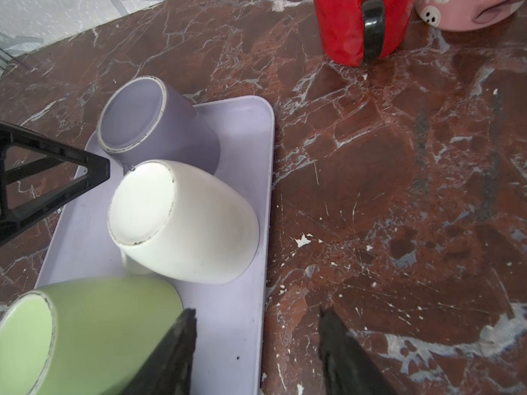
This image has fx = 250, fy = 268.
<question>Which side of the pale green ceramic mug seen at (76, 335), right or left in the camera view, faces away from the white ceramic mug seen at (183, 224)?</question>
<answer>left</answer>
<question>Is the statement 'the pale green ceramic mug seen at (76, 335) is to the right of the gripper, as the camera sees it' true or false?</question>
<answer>false</answer>
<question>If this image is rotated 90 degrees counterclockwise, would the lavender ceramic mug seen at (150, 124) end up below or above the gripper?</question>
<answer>below</answer>
